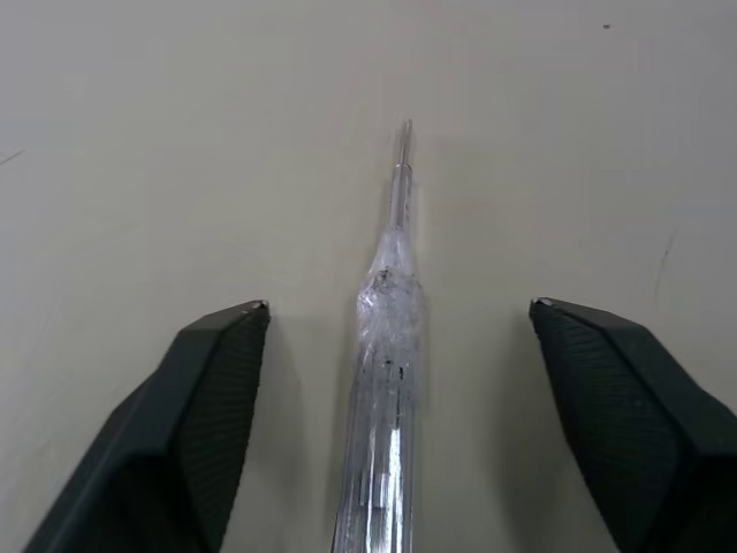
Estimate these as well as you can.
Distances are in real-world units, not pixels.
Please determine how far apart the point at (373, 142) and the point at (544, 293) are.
6.7 centimetres
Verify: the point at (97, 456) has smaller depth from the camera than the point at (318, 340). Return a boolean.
true
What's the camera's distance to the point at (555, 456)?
8.9 centimetres
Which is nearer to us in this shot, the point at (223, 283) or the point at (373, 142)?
the point at (223, 283)
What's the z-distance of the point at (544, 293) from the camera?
10.8 centimetres
